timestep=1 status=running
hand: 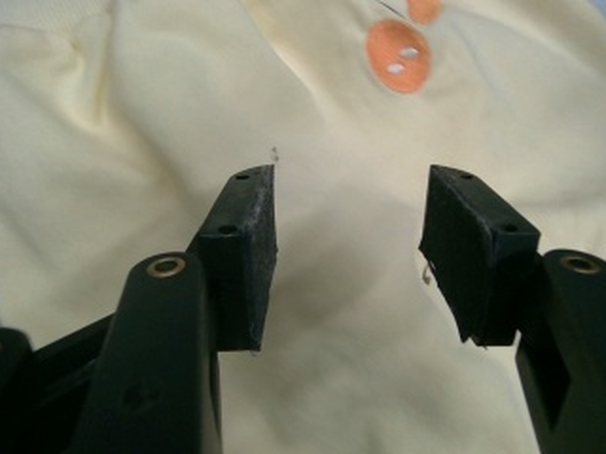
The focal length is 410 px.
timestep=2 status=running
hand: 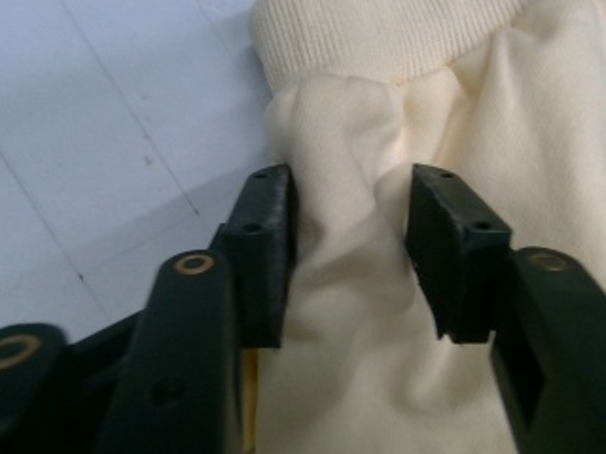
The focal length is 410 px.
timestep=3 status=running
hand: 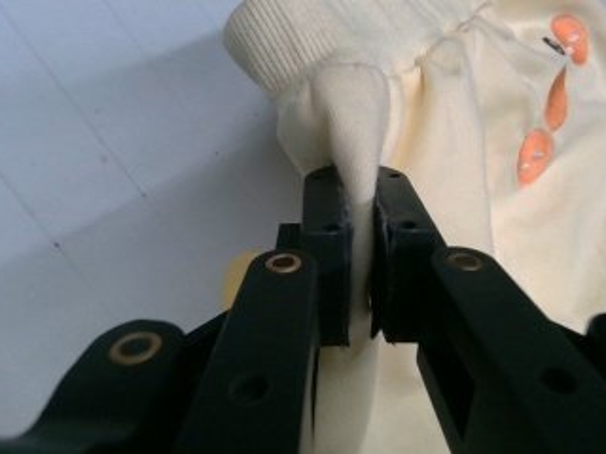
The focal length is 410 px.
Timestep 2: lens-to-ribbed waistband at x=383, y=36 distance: 12 centimeters
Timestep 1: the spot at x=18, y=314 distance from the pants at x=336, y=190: 13 centimeters
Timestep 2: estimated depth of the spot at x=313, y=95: 11 centimeters
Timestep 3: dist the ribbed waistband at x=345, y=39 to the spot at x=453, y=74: 6 centimeters
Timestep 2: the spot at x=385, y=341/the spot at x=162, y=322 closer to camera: the spot at x=162, y=322
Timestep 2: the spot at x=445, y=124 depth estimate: 12 centimeters
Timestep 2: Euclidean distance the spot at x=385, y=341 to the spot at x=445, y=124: 7 centimeters
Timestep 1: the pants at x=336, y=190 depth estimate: 18 centimeters
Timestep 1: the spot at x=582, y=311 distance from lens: 6 centimeters
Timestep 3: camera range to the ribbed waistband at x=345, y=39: 13 centimeters
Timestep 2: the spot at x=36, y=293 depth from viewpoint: 11 centimeters
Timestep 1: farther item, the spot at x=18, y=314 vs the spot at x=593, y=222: the spot at x=593, y=222
